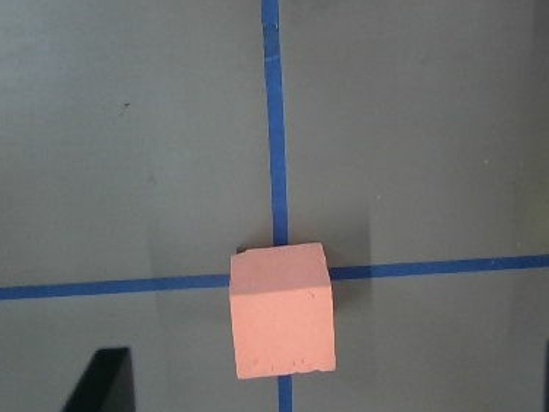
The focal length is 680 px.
the orange cube near (279, 285) width estimate (inches) ... 2.4
estimated depth of the orange cube near (279, 285) (inches) ... 16.0
